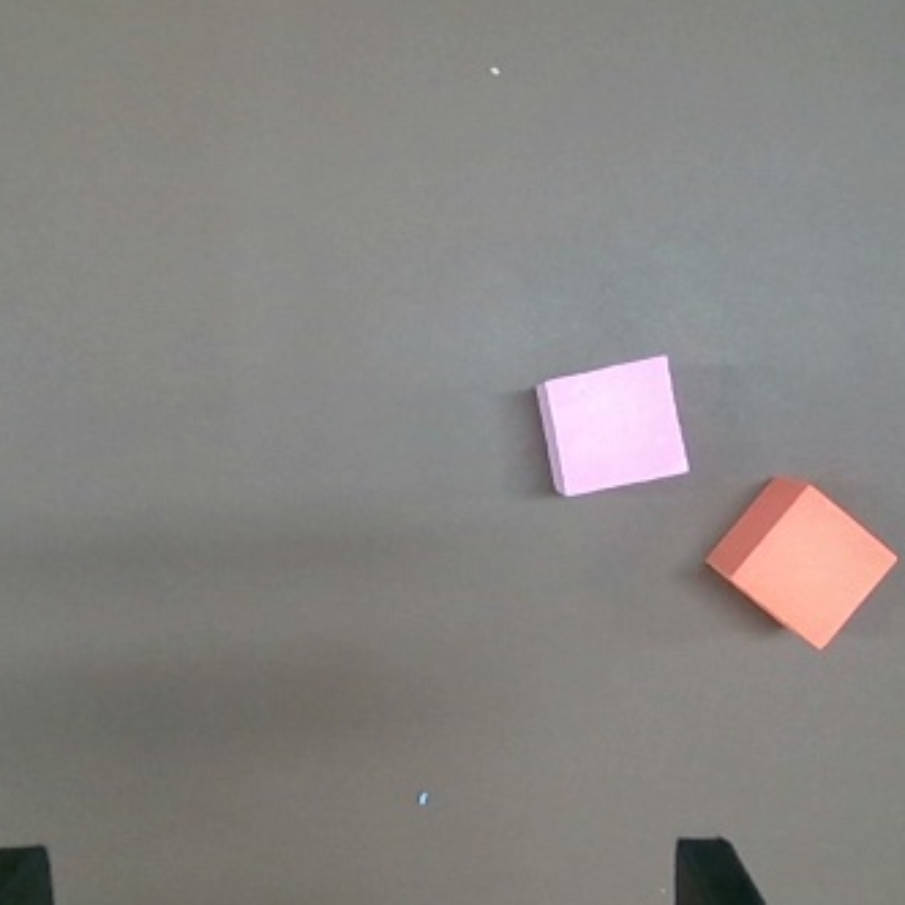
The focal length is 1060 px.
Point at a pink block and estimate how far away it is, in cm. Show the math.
Position in the image: (611, 429)
Edges: (548, 439), (674, 414)
Span in the image = √((674 - 548)² + (439 - 414)²) = 128 px
Real span ≈ 6.4 cm
Depth = focal length · real span / span in the image = 1060 · 6.4 / 128 = 53.0 cm
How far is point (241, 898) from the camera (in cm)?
60.9
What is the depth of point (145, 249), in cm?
59.1
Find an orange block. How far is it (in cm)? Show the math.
Position in the image: (794, 551)
Edges: (747, 513), (858, 606)
Span in the image = √((858 - 747)² + (606 - 513)²) = 145 px
Real span ≈ 7.2 cm
Depth = focal length · real span / span in the image = 1060 · 7.2 / 145 = 52.6 cm
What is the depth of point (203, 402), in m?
0.594
